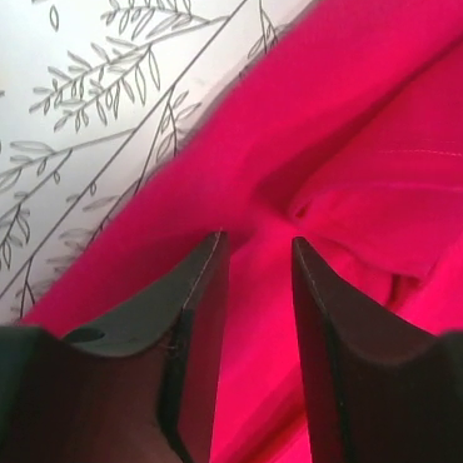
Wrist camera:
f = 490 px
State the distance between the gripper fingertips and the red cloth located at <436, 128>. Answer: 81 millimeters
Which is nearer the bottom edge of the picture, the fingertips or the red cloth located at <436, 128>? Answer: the fingertips
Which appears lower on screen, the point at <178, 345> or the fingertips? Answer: the point at <178, 345>
